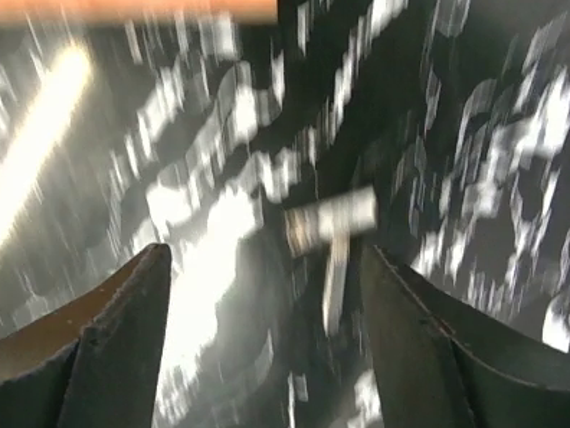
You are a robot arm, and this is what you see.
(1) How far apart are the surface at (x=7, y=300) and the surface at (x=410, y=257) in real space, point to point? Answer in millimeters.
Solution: Approx. 256 mm.
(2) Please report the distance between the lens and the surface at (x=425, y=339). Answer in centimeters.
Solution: Approx. 9.0 cm.
